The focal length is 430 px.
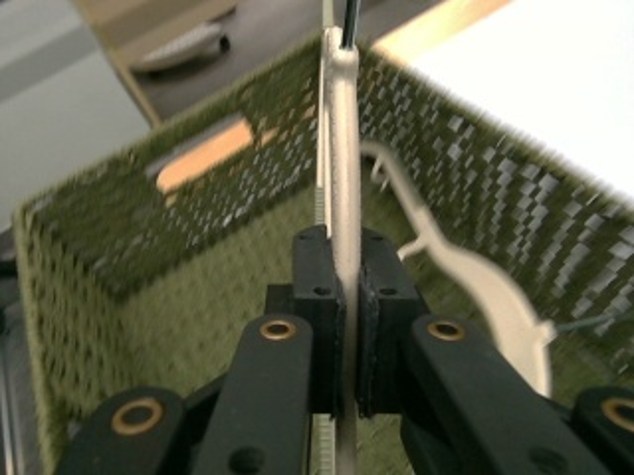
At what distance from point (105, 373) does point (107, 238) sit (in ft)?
0.348

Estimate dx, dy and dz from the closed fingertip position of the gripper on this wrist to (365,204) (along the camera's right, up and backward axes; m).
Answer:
(0.036, 0.034, -0.244)

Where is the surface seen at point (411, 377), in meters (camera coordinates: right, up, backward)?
(0.017, -0.025, -0.078)

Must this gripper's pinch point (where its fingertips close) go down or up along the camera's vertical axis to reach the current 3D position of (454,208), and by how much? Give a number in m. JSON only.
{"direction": "up", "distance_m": 0.027}

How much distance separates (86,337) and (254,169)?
0.177m

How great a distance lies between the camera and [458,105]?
0.774ft

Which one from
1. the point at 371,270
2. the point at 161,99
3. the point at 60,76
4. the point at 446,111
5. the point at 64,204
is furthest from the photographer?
the point at 161,99

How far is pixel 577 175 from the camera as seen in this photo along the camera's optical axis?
0.194 meters

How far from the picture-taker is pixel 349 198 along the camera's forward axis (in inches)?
3.51

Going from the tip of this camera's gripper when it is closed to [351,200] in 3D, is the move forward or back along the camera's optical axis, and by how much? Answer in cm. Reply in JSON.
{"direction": "back", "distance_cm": 2.5}

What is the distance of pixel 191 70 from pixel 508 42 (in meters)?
1.634

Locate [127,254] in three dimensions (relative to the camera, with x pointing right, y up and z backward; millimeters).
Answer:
(-151, -13, -335)

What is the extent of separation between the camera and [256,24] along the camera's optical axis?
1.921 metres

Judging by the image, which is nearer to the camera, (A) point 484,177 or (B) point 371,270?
(B) point 371,270

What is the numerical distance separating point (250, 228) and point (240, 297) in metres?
0.066

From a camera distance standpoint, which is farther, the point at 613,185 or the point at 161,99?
the point at 161,99

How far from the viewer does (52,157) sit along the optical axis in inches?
50.01

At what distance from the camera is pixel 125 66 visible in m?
1.280

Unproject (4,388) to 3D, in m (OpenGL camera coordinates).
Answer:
(-0.841, -0.409, -1.104)

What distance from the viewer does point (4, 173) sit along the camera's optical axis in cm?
121.2

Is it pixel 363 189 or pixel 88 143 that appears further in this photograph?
pixel 88 143

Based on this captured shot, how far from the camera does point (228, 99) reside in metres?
0.303

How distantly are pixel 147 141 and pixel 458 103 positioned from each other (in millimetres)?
200

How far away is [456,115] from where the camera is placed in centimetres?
24.0

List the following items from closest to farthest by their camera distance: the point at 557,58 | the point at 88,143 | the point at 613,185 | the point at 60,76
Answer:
the point at 613,185
the point at 557,58
the point at 60,76
the point at 88,143

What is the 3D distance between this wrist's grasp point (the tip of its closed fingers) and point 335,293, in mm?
33

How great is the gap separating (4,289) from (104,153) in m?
0.526
